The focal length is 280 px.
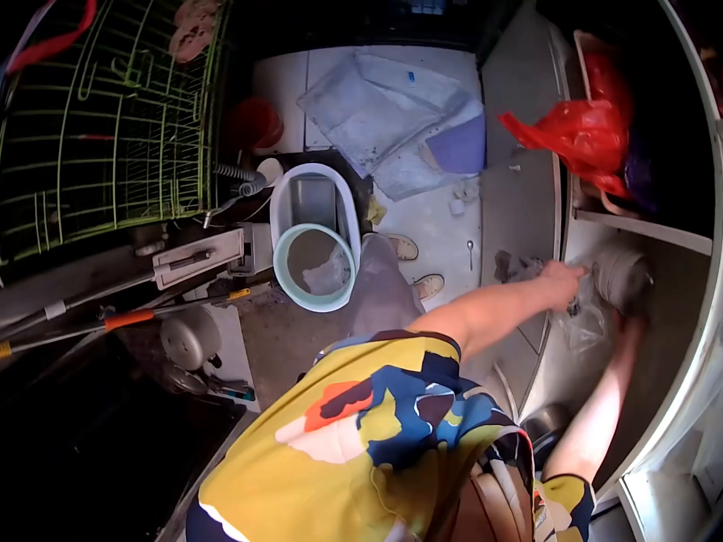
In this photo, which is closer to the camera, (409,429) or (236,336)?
(409,429)

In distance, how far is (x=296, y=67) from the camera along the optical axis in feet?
3.43

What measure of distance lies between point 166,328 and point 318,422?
1443mm

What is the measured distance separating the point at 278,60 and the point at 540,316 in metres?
1.53

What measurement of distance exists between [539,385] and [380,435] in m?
0.59

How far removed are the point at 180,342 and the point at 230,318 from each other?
298 millimetres

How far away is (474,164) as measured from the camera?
103.3cm

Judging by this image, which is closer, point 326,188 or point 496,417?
point 496,417

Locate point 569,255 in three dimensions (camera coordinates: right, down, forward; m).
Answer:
(0.424, -0.038, 0.450)

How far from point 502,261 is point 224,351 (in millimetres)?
1401

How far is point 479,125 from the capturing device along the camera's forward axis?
965 mm

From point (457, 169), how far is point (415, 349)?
1038 millimetres

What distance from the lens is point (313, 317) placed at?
1342 millimetres

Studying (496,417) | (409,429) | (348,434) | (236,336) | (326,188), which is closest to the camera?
(348,434)

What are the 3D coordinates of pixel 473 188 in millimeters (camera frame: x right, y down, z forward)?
(450, -335, 1027)

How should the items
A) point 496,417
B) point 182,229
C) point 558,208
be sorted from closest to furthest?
point 496,417
point 558,208
point 182,229

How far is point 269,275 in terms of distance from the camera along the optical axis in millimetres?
1176

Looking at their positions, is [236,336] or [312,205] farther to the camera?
[236,336]

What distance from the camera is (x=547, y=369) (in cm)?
51.1

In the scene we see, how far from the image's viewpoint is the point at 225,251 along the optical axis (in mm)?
914

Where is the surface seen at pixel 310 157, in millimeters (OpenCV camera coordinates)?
(-222, -503, 1141)

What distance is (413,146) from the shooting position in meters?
1.08

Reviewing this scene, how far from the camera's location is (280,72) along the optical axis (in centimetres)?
106.8
